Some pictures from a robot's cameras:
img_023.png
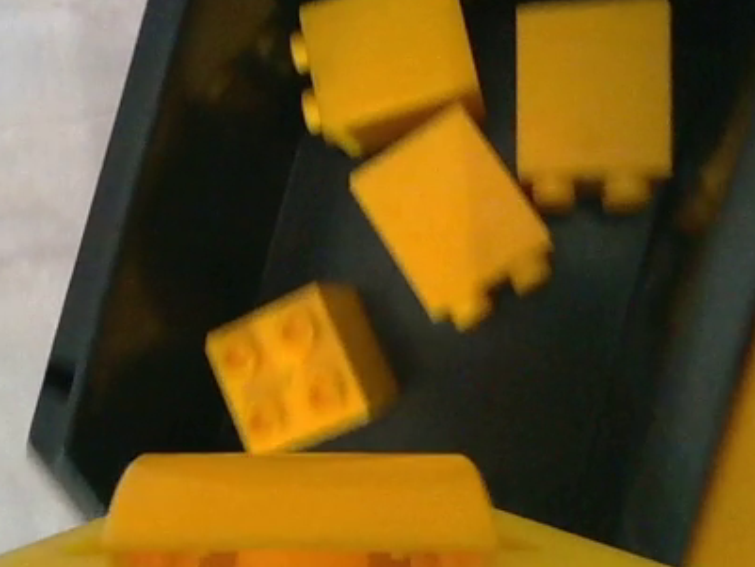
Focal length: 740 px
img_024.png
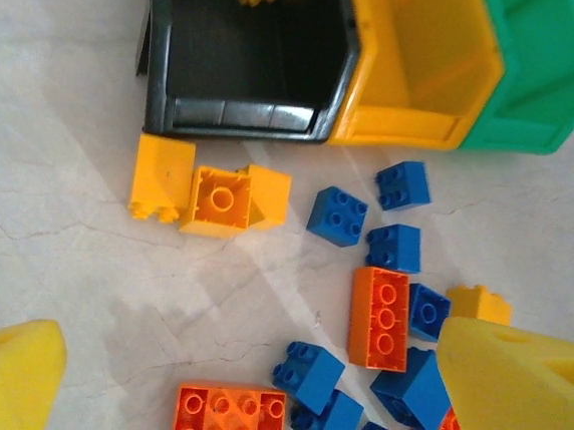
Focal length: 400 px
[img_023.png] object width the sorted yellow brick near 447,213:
33 mm
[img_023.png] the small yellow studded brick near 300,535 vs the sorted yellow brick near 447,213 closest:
the small yellow studded brick
